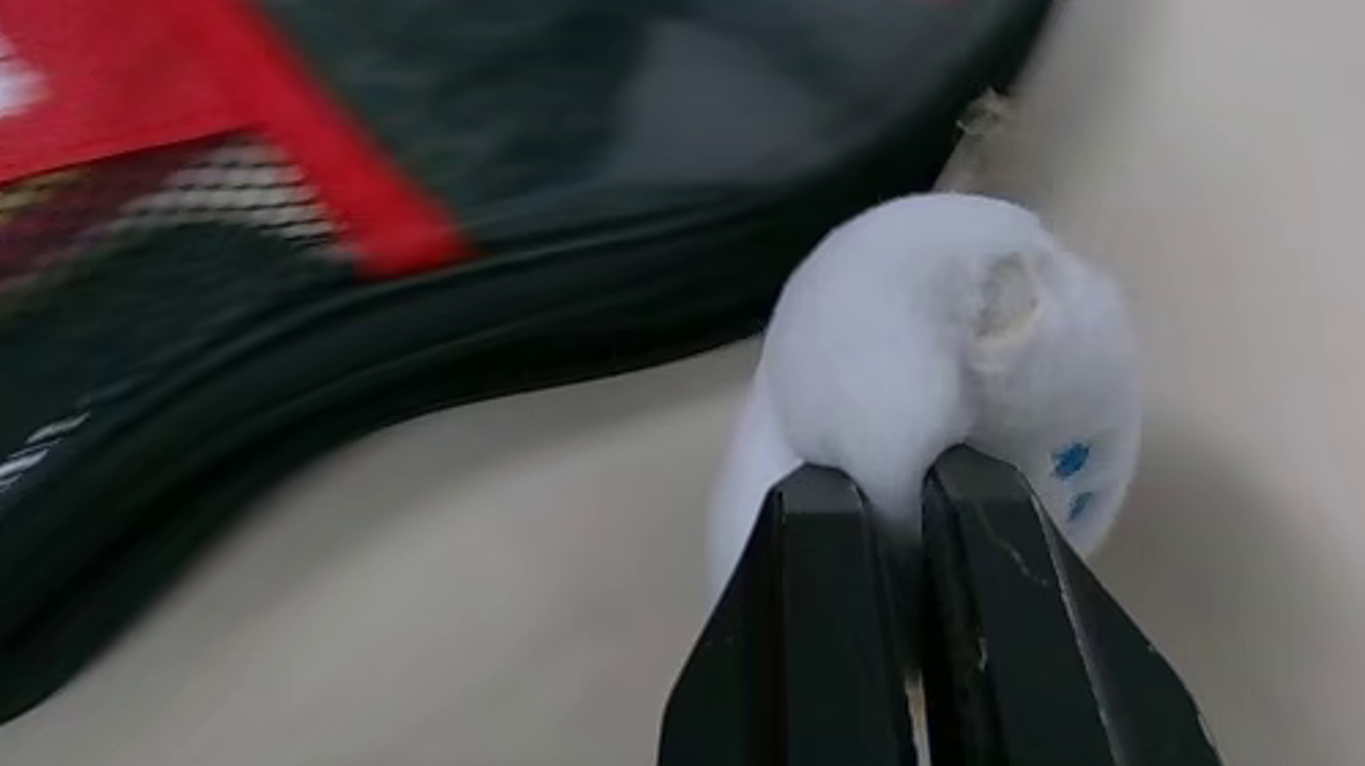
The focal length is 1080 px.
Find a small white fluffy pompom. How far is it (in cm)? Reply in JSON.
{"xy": [942, 384], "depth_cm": 8.8}
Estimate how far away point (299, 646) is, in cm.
15.2
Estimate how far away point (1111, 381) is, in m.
0.100
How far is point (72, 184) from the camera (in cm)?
15.9
